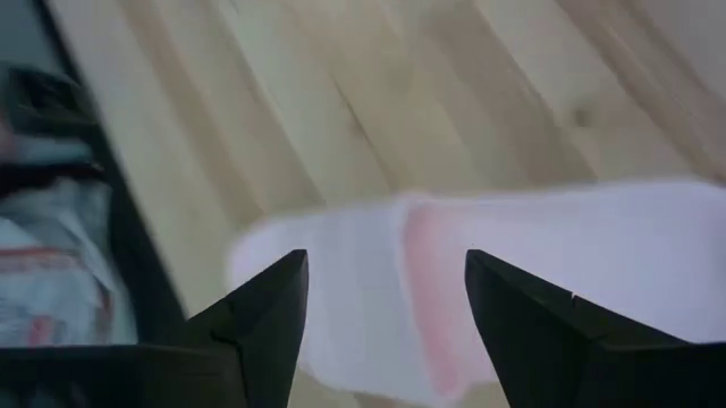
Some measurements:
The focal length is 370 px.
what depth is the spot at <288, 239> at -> About 23.8 centimetres.
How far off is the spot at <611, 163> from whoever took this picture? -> About 17.6 centimetres from the camera.
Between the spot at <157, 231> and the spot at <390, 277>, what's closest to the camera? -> I'd say the spot at <390, 277>.
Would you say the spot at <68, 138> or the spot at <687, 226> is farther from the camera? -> The spot at <68, 138> is more distant.
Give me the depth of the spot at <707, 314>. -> The camera is 15.7 centimetres from the spot at <707, 314>.
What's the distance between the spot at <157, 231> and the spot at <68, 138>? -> That's roughly 10.5 centimetres.
